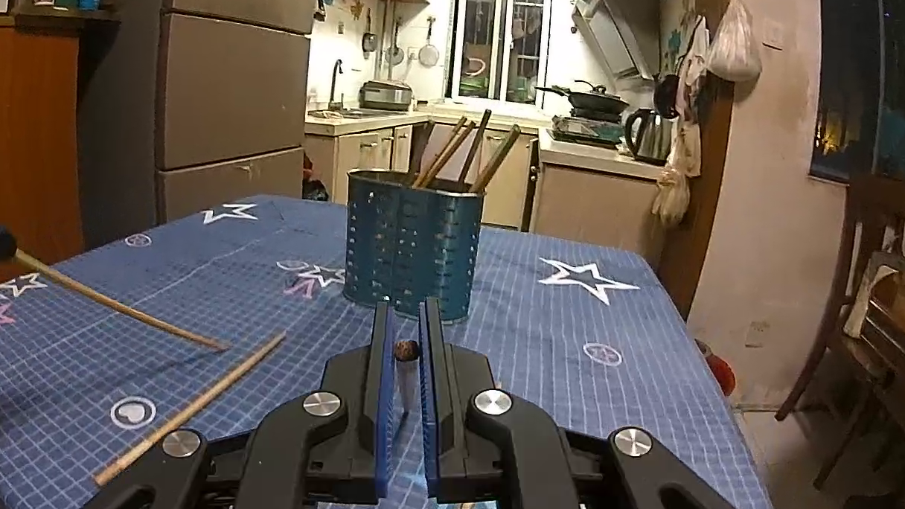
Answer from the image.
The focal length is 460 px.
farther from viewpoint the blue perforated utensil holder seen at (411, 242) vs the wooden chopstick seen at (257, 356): The blue perforated utensil holder
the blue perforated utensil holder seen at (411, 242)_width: 14.0 centimetres
